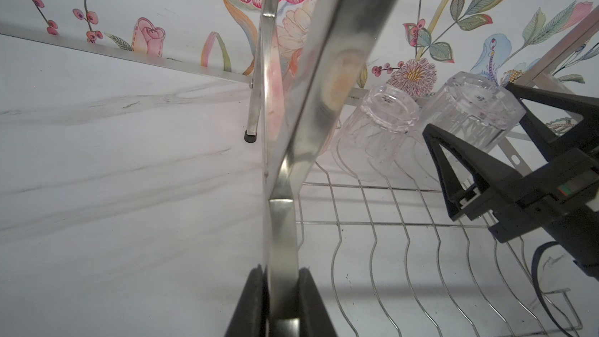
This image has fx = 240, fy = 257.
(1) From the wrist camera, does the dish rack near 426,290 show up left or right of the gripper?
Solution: right
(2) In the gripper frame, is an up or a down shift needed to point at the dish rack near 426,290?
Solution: down
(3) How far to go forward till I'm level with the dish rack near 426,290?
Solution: about 9.5 cm
